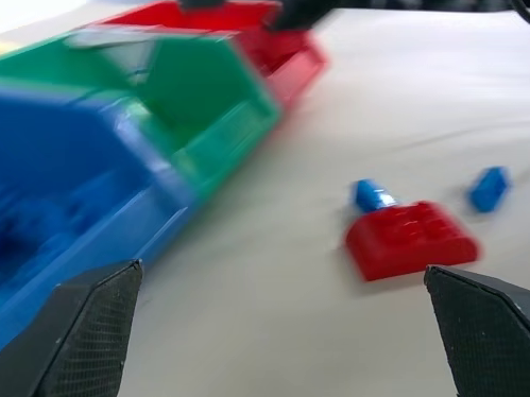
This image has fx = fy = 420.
Input: Real-world size check: the red block at (394, 241) or the blue block at (485, 195), which is smaller?
Output: blue block
Input: The red block at (394, 241) needs to end up where the blue block at (485, 195) is; how far left/right, up/down and forward/back should it go by the camera's axes? I need it in mm. Roughly is fine. Positive means left and down and forward.
Output: [-68, -28, +38]
